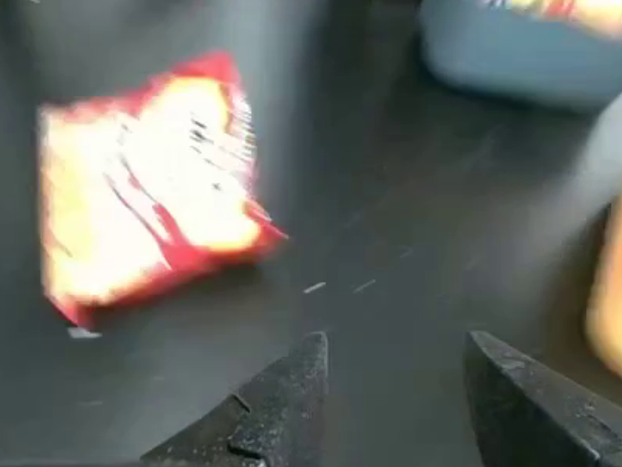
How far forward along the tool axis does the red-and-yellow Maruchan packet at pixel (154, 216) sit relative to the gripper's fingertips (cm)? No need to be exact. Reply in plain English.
Around 15 cm to go.
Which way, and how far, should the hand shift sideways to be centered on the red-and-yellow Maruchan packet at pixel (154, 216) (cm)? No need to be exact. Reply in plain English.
Around 11 cm to the left.
